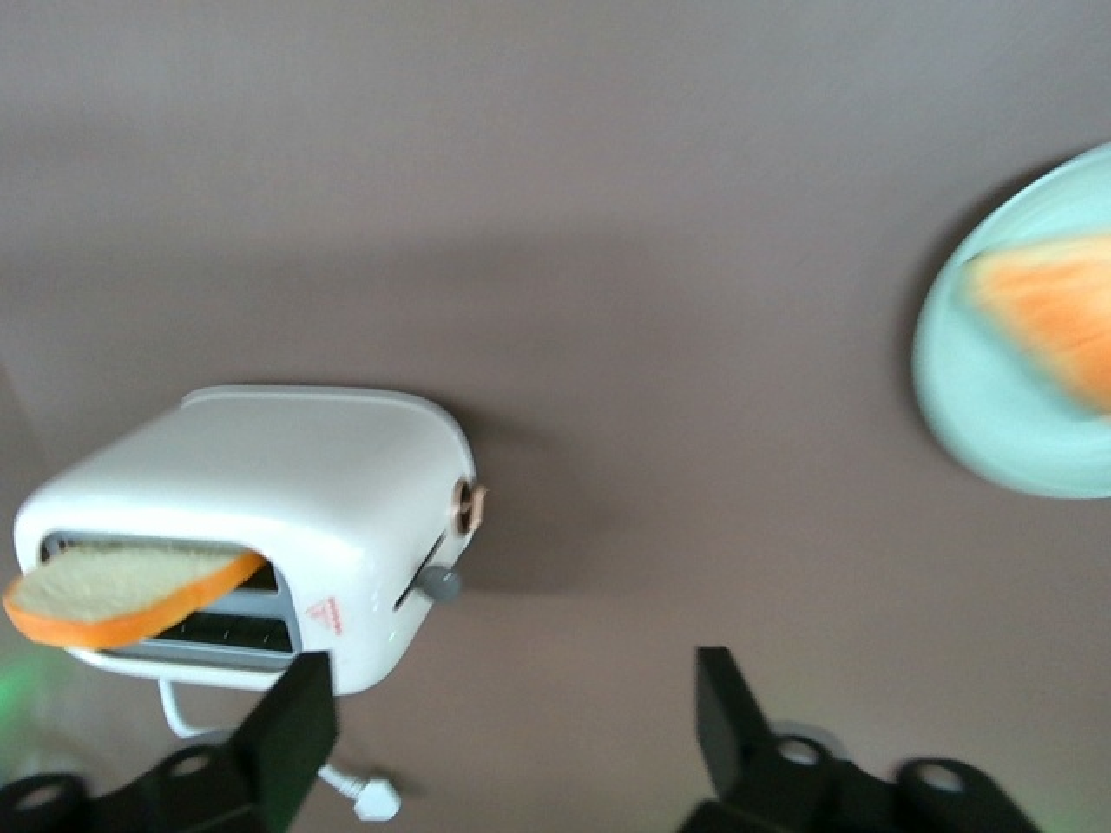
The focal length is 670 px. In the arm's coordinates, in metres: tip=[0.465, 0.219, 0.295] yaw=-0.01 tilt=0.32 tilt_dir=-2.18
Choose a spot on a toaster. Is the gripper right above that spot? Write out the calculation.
Toaster: pixel (344, 485)
Going straight down, the gripper lands at: (635, 324)
Gap right in the picture ≈ -0.143 m
Gap up in the picture ≈ -0.060 m
Picture right, in the arm's axes = (cos(yaw), sin(yaw)) = (cos(-0.01), sin(-0.01)) = (1.000, -0.010)
Picture up, in the arm's axes = (-sin(yaw), cos(yaw)) = (0.010, 1.000)
Move = gap right × picture right + gap up × picture up = -0.143 × (1.000, -0.010) + (-0.060) × (0.010, 1.000) = (-0.144, -0.059) m
Target = tip + move = (0.465, 0.219) + (-0.144, -0.059) = (0.321, 0.160) m
Distance to move = √((-0.144)² + (-0.059)²) = 0.156 m
Lined up (within 0.02 m)? 0.156 ≥ 0.02, so no
